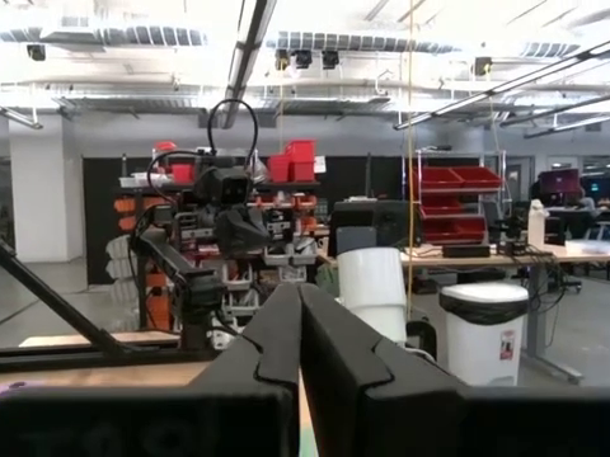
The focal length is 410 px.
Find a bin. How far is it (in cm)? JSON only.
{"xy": [482, 323], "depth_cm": 209.2}
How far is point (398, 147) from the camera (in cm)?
491.6
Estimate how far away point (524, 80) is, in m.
4.538
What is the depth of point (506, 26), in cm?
392.4
